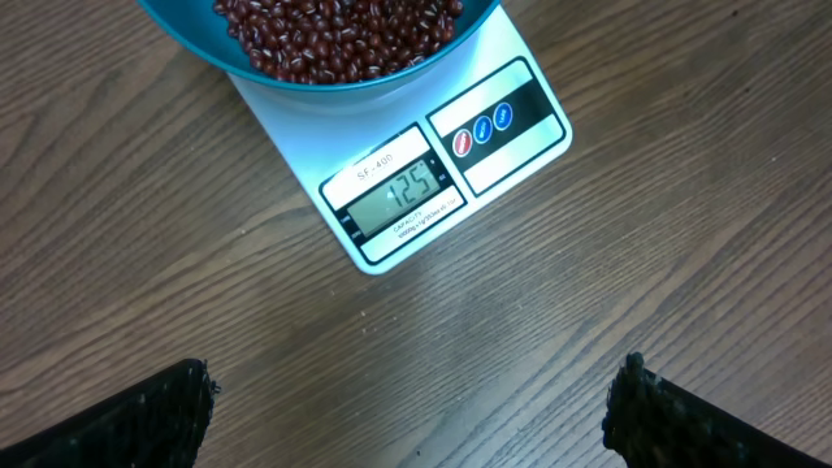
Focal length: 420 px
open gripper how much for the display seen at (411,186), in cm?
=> 2.0
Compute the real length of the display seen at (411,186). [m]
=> 0.052
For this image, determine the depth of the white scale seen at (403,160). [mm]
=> 243
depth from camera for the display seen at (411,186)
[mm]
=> 248
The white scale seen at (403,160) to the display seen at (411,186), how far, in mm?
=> 16
